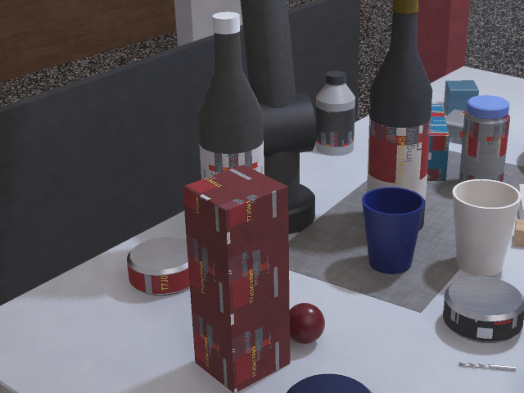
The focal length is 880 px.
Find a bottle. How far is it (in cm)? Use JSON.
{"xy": [400, 110], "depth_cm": 106.0}
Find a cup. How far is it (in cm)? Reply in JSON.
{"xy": [391, 229], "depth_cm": 101.8}
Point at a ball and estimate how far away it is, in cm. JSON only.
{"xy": [306, 322], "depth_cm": 91.0}
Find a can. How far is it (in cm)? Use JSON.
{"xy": [159, 266], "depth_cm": 101.6}
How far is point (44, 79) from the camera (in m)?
4.344
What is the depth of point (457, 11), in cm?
386.1
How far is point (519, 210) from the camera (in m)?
1.181
